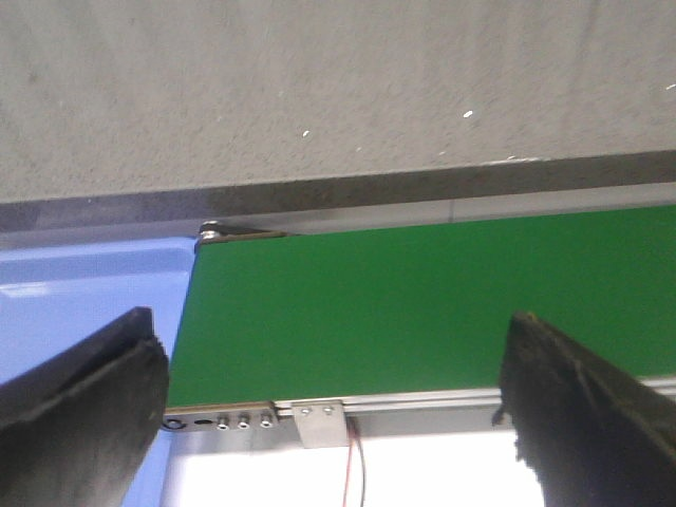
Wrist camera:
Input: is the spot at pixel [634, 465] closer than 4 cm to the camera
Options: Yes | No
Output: No
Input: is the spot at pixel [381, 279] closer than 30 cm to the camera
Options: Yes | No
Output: No
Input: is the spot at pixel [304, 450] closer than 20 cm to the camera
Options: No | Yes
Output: No
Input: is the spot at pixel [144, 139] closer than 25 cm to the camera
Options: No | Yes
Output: No
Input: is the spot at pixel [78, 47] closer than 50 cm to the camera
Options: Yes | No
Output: No
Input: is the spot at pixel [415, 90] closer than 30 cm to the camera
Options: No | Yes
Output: No
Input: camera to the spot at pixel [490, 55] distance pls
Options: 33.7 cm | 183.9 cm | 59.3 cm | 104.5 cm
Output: 59.3 cm
